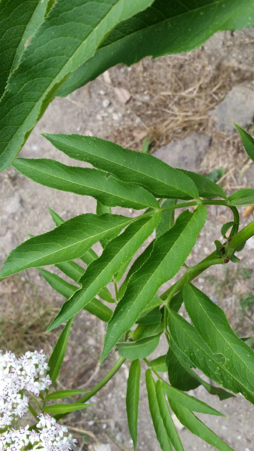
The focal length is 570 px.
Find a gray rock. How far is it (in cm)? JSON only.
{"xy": [185, 152], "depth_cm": 106.9}
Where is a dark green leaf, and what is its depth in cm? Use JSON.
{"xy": [154, 273], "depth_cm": 38.1}
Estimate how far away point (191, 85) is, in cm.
111.4
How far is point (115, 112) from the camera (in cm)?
118.6
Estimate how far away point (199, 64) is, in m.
1.106
